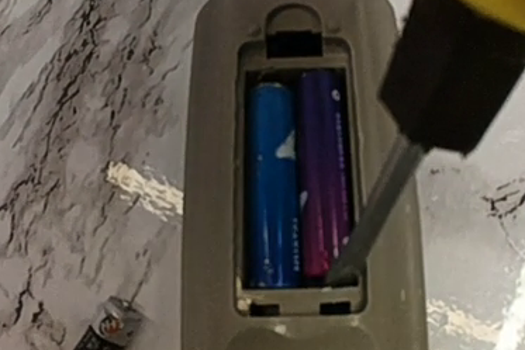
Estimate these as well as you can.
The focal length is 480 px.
depth of the purple battery at (323, 153) (mm) ... 93
the blue battery at (272, 191) overall length (mm) ... 41
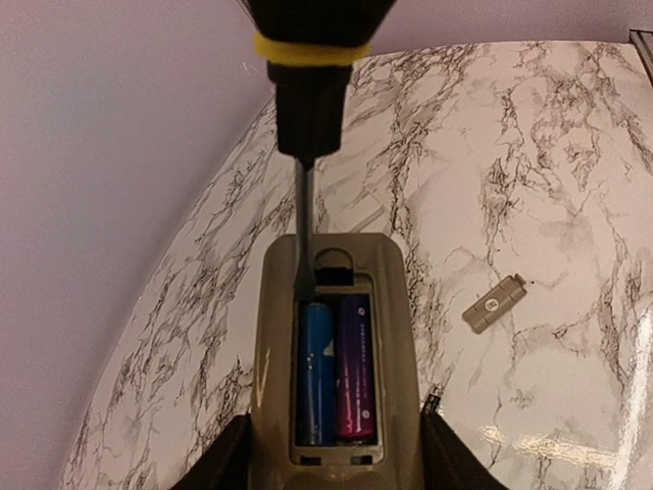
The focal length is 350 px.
depth of the purple battery at (357, 407) (mm) ... 84
